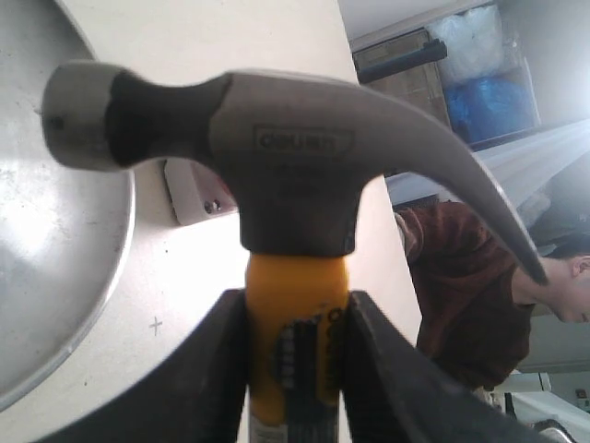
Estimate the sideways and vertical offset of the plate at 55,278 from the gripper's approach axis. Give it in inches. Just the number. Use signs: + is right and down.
(-4.0, 1.0)

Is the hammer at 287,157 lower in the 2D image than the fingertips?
no

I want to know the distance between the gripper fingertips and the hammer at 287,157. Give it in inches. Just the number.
2.1

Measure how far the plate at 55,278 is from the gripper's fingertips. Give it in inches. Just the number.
4.9

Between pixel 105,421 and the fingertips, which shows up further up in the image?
the fingertips

